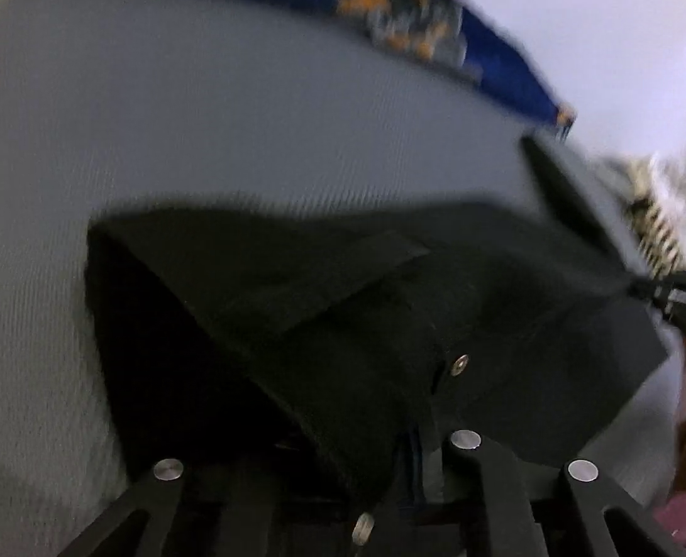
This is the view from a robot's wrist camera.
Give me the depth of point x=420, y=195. Point x=420, y=195 sits about 0.354 meters away.
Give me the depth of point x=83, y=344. Point x=83, y=344 sits about 0.157 meters away.
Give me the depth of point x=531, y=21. Point x=531, y=21 sits about 0.566 meters away.
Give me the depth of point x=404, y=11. Point x=404, y=11 sits about 0.450 meters away.
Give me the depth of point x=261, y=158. Point x=261, y=158 sits about 0.276 meters away.
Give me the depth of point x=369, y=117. Point x=369, y=117 sits about 0.379 meters away.
